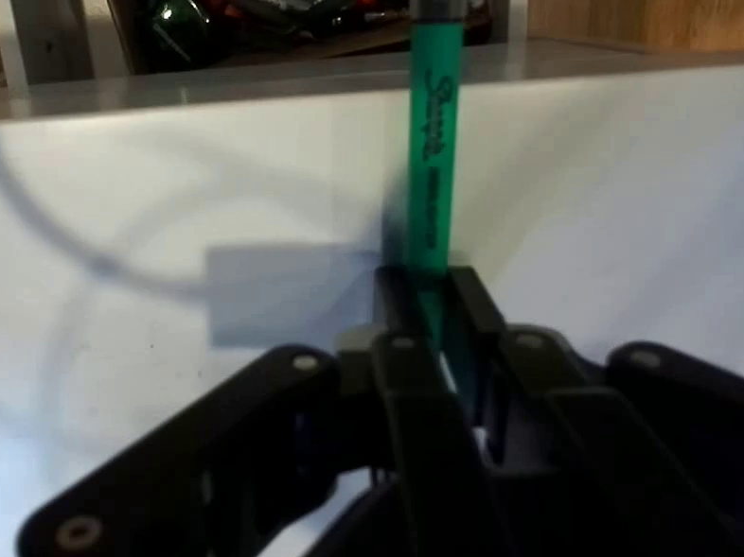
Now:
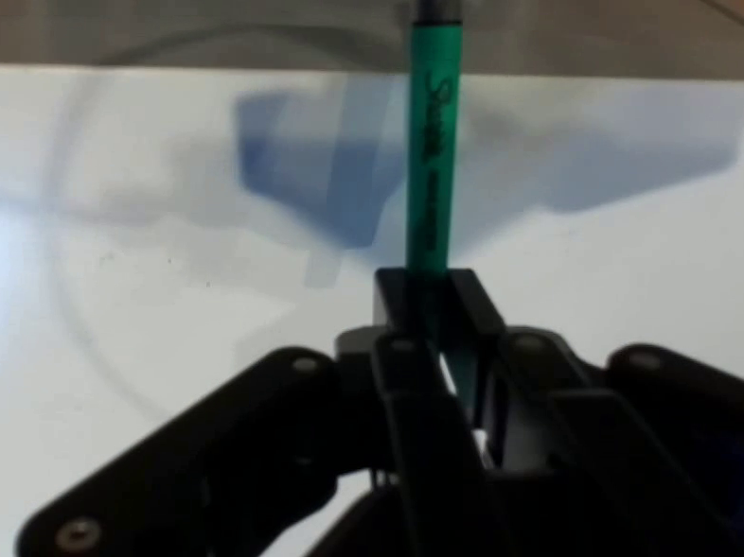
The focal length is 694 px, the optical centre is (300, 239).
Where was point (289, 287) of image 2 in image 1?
hidden
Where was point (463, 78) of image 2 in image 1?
[464, 84]
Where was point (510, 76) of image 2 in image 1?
[517, 85]
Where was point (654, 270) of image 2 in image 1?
[723, 306]
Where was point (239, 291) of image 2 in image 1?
hidden
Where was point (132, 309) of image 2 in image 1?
[128, 406]
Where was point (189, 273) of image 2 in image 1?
[192, 353]
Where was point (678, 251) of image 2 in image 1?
out of view
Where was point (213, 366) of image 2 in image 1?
hidden
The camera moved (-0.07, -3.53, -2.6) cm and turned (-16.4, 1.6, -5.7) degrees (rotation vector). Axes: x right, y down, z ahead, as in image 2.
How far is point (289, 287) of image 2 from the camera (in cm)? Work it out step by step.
In image 1: hidden, so can't triangulate
Estimated depth ≈ 21.1 cm
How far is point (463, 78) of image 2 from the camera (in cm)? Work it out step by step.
In image 1: (464, 84)
Lens distortion: small
Without the rotation = (464, 84) rotated by (16.4, -1.6, 5.7) degrees = (487, -124)
Shift in y = -124 - 78 = -202 px
Pixels from centre = -124 - 239 = -363 px
Depth = (focal length * move down - pixels from centre * move ahead) / shift = (694 * (-3.53) - (-363) * (-2.6)) / (-202) = (-2449.82 - 943.8) / (-202) = -3393.62 / (-202) = 16.8 cm
